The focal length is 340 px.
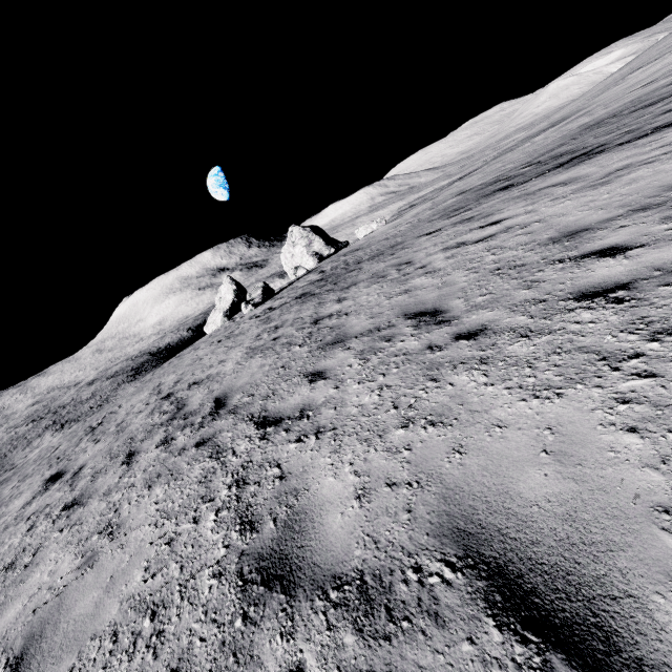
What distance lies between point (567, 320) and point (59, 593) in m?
5.95

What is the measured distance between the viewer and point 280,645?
6.55 ft

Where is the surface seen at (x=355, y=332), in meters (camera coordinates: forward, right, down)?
(6.14, 0.36, -0.07)

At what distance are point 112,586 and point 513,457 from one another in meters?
3.80

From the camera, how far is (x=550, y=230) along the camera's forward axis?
5656 millimetres

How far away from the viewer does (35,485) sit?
8.68 meters

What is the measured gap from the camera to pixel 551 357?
2.98 m

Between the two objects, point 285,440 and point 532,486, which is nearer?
point 532,486

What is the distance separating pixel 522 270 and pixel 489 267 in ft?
2.58

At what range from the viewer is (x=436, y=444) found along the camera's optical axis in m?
2.76

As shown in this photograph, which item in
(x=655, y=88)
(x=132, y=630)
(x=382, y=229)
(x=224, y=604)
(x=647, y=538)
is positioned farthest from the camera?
(x=382, y=229)

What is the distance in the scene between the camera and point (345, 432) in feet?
11.6

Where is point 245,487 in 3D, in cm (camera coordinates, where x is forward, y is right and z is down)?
(354, -96, 160)

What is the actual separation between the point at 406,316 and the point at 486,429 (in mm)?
3108

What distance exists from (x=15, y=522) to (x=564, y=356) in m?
9.53

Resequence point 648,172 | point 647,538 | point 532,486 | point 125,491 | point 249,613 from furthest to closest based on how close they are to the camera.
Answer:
point 648,172 → point 125,491 → point 249,613 → point 532,486 → point 647,538

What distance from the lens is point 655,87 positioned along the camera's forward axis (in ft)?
45.9

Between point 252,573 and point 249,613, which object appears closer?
point 249,613

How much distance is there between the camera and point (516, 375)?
118 inches

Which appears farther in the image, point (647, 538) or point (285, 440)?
point (285, 440)

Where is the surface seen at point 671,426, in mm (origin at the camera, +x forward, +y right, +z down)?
(1985, 1982, 537)

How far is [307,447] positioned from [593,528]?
251 cm

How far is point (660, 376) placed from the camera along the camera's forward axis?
7.54 ft
